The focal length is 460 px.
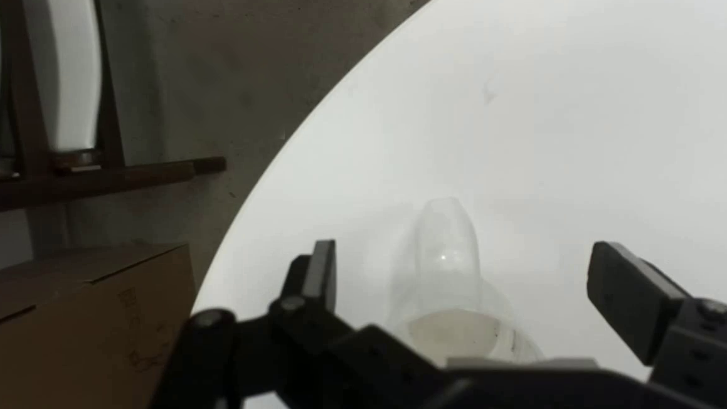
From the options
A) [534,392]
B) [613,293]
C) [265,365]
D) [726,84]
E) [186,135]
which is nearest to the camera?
[534,392]

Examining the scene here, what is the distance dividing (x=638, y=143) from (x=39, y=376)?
868 millimetres

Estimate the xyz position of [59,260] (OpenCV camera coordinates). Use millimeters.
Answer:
(-712, 132, 1097)

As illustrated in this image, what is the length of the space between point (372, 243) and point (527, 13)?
156 millimetres

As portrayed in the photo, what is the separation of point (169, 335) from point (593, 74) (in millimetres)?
1069

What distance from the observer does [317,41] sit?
1051 mm

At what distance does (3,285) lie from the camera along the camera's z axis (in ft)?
2.930

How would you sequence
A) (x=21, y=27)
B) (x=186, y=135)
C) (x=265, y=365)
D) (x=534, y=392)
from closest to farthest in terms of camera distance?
(x=534, y=392)
(x=265, y=365)
(x=21, y=27)
(x=186, y=135)

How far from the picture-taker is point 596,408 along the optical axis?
0.277 ft

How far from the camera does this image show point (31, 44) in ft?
2.217

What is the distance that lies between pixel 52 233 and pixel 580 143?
1.336 metres

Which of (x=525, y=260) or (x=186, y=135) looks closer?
(x=525, y=260)

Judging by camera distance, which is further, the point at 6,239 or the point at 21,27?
the point at 6,239

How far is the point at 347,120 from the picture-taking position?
27.5cm

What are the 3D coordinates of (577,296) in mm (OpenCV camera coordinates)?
(124, 53, 263)

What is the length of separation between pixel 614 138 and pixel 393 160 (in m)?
0.122

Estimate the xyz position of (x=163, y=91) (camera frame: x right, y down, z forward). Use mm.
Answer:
(-494, -280, 1155)

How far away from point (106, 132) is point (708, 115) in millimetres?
819

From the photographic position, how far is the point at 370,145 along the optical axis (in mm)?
274

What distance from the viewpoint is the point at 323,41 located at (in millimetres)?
1048

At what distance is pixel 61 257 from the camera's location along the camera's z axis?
3.706 feet

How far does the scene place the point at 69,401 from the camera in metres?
0.779

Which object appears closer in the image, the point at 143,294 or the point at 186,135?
the point at 143,294
